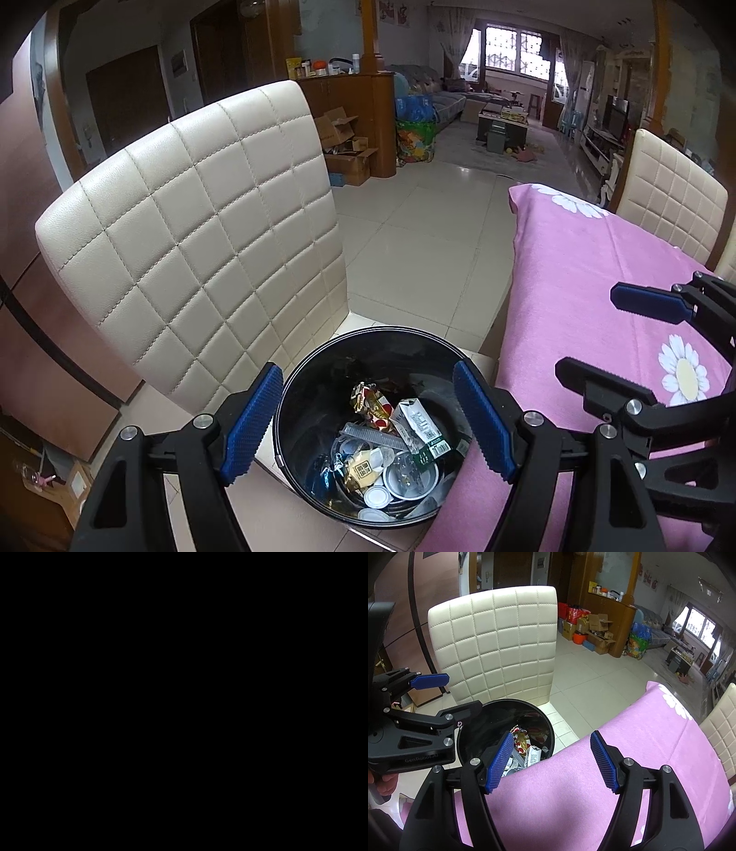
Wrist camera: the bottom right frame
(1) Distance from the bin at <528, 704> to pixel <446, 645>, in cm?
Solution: 27.8
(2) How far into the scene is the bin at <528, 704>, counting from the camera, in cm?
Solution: 34.0
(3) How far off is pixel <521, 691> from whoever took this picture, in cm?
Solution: 53.9
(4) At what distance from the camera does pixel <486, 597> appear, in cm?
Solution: 27.8
